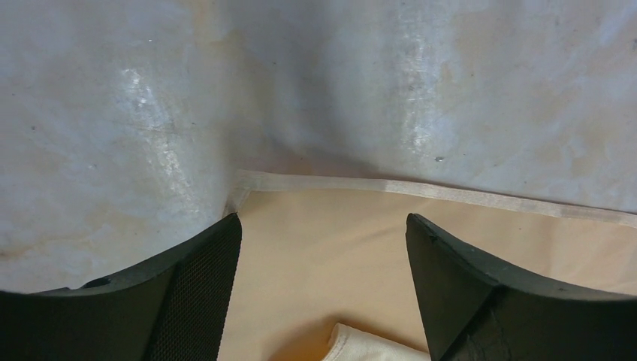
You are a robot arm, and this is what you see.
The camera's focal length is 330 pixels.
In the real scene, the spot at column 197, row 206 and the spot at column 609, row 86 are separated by 0.21 m, point to point.
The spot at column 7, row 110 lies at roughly 0.12 m from the camera.
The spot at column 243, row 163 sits 0.15 m from the camera.
